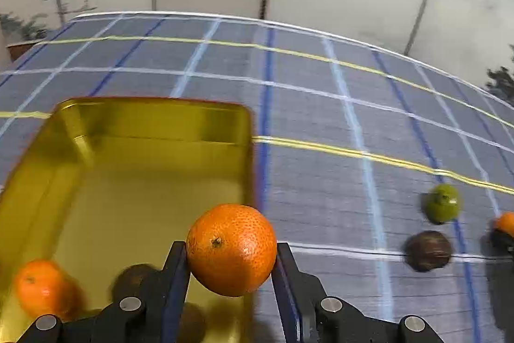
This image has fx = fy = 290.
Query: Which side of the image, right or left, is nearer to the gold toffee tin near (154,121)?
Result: Left.
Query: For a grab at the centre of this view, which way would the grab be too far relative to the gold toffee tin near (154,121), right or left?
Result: Right.
